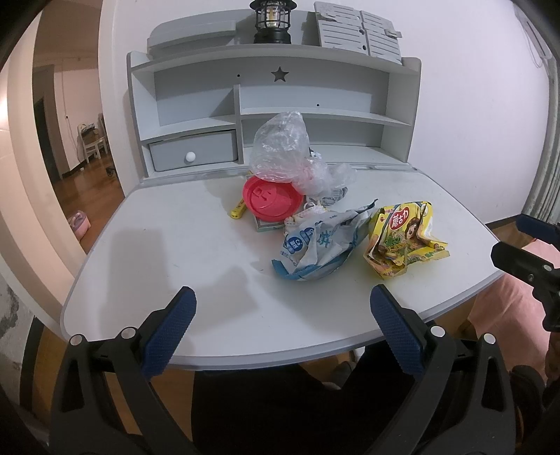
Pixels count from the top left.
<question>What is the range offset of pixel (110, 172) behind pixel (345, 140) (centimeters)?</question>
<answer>166.6</answer>
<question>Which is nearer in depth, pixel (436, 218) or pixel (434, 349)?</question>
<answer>pixel (434, 349)</answer>
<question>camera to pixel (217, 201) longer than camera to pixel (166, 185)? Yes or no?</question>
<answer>No</answer>
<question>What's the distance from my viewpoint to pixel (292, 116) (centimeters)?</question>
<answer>23.6</answer>
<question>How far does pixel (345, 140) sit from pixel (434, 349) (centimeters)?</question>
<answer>69.7</answer>
